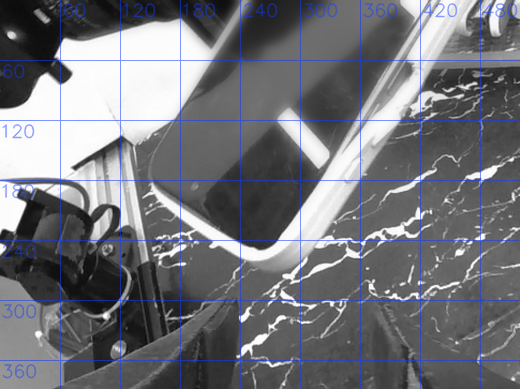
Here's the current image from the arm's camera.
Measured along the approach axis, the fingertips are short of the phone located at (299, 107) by 3.5 centimetres.
